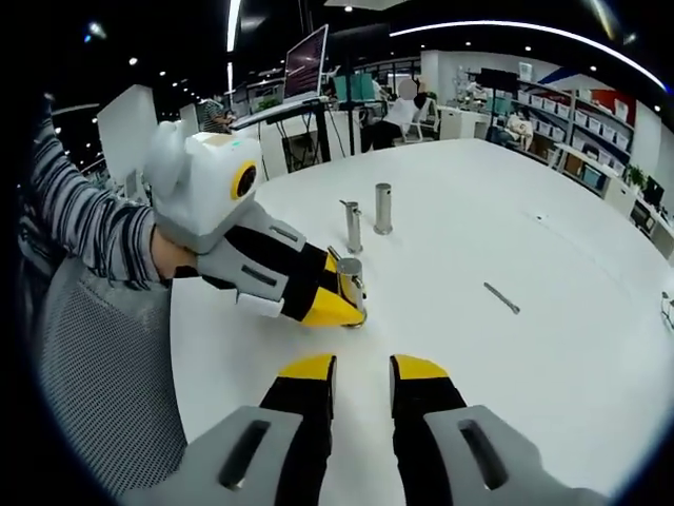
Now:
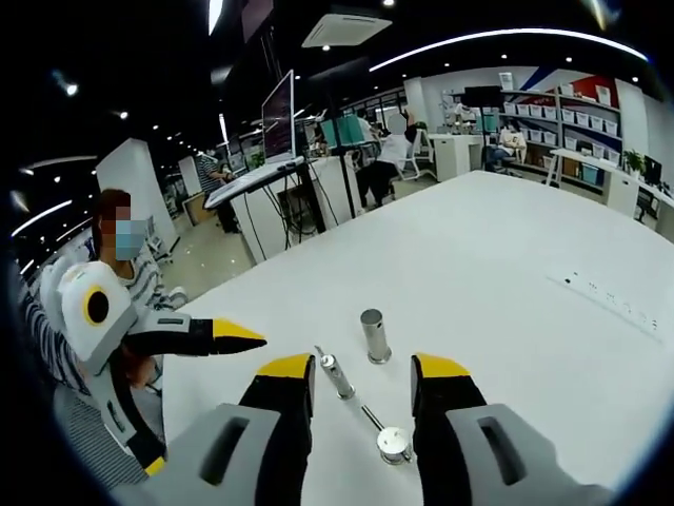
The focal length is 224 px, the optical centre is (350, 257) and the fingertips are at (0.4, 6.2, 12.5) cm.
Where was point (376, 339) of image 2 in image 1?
[384, 211]
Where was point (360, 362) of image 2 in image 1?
[367, 231]
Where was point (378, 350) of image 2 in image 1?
[384, 222]
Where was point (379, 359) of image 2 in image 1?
[382, 230]
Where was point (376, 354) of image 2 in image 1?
[381, 226]
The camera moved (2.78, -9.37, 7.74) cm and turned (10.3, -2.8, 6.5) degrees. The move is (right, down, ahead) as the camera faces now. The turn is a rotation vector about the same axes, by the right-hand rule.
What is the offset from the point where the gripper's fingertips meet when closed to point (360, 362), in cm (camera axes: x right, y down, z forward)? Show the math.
Match in image 1: (367, 231)
Lens distortion: too large to triangulate
Estimated depth ~ 22.1 cm
Right of the camera ~ 1.1 cm
Down from the camera ~ 11.2 cm
From the fingertips = (right, down, depth) - fingertips = (1.1, 11.2, 22.1) - (0.4, 6.2, 12.5) = (0.7, 5.0, 9.6) cm
Would the fingertips close on that exact spot? no
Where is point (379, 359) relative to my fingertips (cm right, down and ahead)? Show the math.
Match in image 1: (382, 230)
Lens distortion: too large to triangulate
Estimated depth ~ 21.2 cm
Right of the camera ~ 3.0 cm
Down from the camera ~ 10.5 cm
From the fingertips = (right, down, depth) - fingertips = (3.0, 10.5, 21.2) - (0.4, 6.2, 12.5) = (2.6, 4.3, 8.7) cm
Would the fingertips close on that exact spot? no
